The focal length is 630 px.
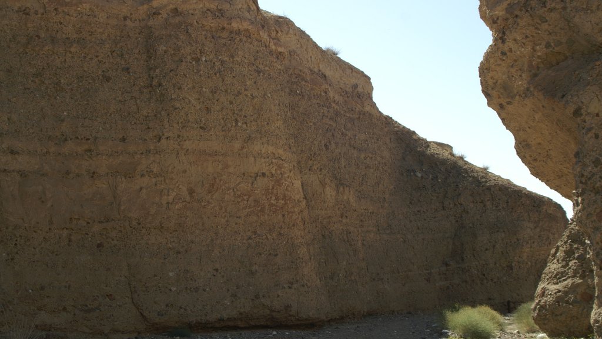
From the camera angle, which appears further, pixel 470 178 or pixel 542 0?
pixel 470 178

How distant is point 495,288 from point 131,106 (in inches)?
450

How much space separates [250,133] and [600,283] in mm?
7113

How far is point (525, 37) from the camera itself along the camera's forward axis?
7383 millimetres

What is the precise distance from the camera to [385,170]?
57.0 ft

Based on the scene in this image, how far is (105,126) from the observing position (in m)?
10.4

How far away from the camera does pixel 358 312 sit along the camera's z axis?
1417cm

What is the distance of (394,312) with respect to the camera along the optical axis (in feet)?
50.7

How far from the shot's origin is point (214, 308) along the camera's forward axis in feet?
34.2

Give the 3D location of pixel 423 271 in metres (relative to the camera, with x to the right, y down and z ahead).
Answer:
(3.23, 2.67, 16.72)

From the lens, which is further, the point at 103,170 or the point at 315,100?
the point at 315,100

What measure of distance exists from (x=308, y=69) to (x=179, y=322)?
6.99m

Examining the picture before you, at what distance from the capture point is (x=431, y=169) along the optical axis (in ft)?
61.8

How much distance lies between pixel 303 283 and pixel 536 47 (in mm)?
6331

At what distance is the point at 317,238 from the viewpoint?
1340cm

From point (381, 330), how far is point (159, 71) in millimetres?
6871

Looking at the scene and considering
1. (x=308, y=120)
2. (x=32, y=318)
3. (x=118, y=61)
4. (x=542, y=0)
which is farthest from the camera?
(x=308, y=120)

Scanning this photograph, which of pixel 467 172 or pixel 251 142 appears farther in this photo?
pixel 467 172

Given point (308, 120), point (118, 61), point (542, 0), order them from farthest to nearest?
point (308, 120)
point (118, 61)
point (542, 0)

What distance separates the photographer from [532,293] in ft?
57.9

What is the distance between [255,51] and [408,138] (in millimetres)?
8322

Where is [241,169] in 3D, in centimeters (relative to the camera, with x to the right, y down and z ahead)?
(-108, -1, 1142)

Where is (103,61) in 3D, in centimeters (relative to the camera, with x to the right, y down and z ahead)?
(-335, -183, 1073)
